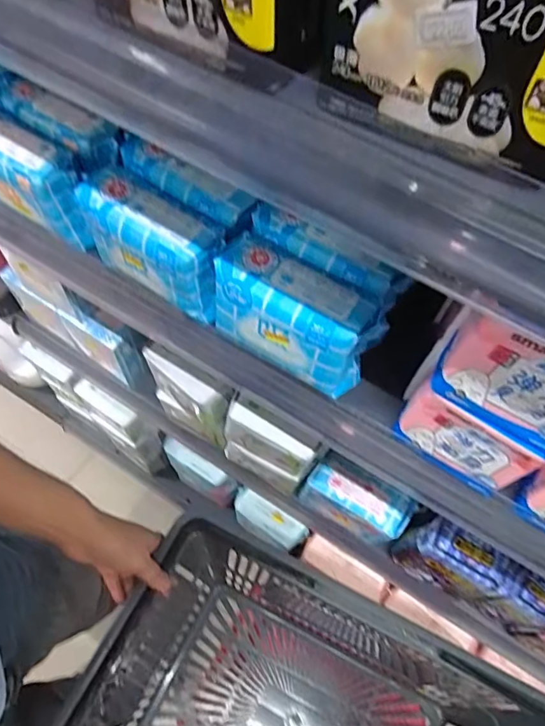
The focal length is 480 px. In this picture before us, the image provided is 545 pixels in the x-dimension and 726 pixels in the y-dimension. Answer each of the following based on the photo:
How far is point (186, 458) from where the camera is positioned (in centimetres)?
88.2

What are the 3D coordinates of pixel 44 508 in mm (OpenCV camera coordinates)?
(-188, 123, 375)

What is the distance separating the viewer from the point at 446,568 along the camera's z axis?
566 millimetres

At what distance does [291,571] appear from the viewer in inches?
19.08

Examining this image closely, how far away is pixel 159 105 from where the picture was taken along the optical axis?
0.885 ft

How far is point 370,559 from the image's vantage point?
69.9 centimetres

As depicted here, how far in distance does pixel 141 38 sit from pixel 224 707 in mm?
717

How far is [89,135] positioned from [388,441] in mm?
369

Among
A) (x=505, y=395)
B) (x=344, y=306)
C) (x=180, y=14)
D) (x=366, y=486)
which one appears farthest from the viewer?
(x=366, y=486)

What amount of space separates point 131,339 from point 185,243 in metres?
0.342

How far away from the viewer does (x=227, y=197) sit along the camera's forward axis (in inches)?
16.24

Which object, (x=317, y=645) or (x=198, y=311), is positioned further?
(x=317, y=645)

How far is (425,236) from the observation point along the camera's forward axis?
0.766 ft

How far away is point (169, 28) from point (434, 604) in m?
0.742

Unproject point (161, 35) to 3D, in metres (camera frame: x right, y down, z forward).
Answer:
(-0.053, -0.150, 0.247)

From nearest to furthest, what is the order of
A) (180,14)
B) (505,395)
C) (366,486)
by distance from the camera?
(180,14) → (505,395) → (366,486)

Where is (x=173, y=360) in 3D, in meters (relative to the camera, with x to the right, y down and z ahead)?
(-0.123, 0.003, 0.592)

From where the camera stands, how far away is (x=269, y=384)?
1.479ft

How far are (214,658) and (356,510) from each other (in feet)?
0.981

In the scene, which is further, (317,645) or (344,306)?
(317,645)

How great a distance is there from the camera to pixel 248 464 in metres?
0.672

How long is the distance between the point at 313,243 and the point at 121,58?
7.12 inches

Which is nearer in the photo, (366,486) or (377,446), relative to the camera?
(377,446)
